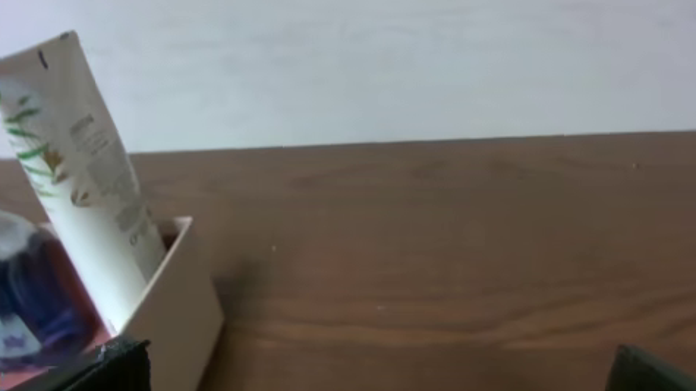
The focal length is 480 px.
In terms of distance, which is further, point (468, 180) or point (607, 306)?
point (468, 180)

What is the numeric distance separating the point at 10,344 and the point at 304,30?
0.413m

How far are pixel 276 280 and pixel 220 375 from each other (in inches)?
3.87

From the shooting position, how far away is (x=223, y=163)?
0.610 metres

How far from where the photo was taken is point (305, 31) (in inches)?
21.96

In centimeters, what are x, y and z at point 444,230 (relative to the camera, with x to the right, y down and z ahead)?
(8.9, 3.2, 43.1)

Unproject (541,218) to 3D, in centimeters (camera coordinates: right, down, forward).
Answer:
(17.9, 2.2, 43.1)

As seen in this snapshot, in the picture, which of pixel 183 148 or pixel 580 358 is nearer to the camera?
pixel 580 358

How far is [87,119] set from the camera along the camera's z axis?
252 millimetres

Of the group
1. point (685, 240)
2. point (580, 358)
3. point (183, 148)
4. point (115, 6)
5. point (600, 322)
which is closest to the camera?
point (580, 358)

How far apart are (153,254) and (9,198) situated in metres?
0.415

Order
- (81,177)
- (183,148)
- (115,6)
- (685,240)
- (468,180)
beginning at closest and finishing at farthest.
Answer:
(81,177) → (685,240) → (468,180) → (115,6) → (183,148)

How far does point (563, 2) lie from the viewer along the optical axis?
0.503 m

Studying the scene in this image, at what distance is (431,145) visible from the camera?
0.593 meters

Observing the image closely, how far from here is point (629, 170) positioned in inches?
19.26

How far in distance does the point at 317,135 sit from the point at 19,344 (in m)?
0.396

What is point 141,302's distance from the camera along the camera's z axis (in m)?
0.242

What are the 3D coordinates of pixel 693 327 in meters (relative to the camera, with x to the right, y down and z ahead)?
(0.231, 0.088, 0.301)

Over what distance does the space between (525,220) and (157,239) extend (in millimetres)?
312

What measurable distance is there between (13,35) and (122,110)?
14.8 cm

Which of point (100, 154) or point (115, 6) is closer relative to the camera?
point (100, 154)

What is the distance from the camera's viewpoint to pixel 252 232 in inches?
18.21

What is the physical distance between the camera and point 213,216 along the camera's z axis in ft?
1.635
